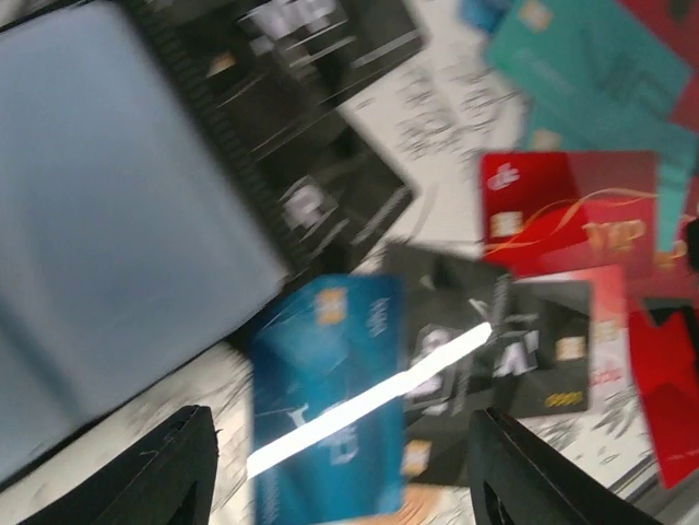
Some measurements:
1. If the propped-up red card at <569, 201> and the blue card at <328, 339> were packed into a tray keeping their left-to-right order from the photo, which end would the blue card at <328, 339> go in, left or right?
left
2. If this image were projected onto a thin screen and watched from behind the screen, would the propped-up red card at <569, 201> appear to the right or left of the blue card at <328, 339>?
left
